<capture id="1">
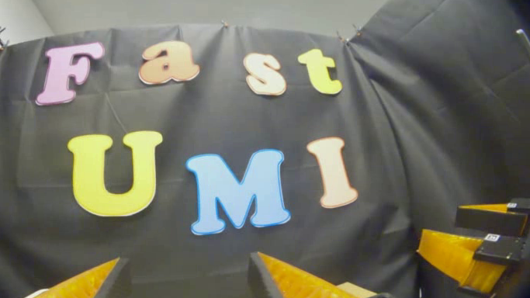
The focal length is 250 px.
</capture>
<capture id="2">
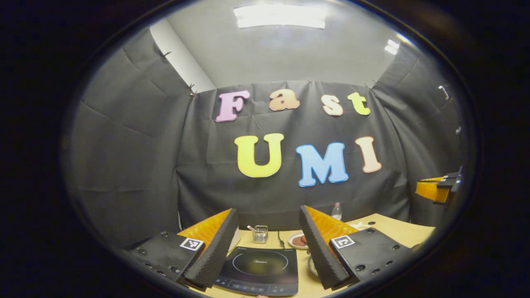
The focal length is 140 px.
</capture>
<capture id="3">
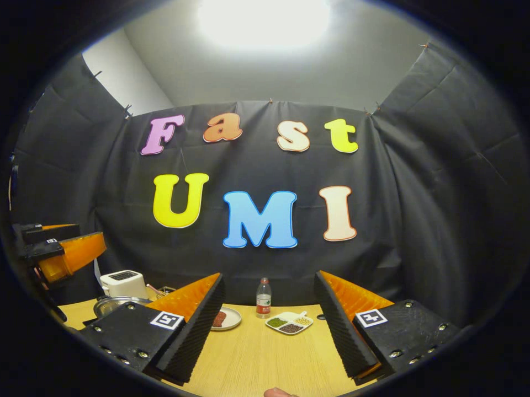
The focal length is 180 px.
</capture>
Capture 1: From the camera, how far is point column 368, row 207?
I'd say 1032 mm.
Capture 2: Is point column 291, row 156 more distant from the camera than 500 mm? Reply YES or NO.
YES
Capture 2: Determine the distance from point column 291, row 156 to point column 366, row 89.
1396 mm
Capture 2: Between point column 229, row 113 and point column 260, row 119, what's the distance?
Looks like 289 mm.
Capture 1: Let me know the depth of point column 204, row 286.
About 750 mm.
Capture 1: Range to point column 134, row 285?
Maybe 657 mm.
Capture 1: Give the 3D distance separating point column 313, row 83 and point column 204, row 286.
The distance is about 1133 mm.
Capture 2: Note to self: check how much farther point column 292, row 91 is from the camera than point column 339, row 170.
That's about 295 mm.
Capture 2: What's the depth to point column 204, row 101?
1191 mm from the camera.
